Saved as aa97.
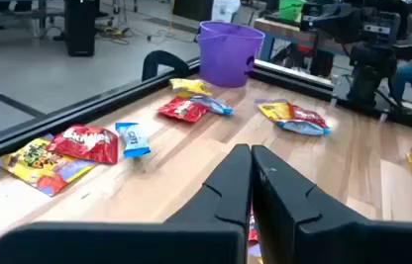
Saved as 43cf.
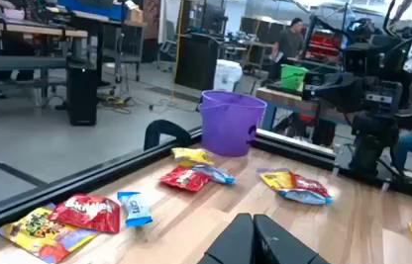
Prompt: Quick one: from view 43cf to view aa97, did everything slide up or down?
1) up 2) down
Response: 1

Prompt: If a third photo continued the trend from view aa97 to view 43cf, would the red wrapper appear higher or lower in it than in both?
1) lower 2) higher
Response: 1

